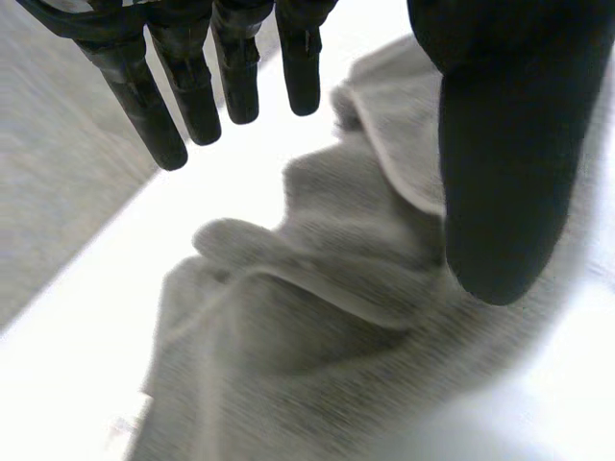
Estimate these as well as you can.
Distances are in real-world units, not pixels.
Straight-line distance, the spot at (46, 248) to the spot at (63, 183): 10.5 cm.
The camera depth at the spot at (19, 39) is 53.4 cm.
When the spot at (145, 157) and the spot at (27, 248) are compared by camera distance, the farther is the spot at (145, 157).
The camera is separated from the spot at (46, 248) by 58.9 cm.
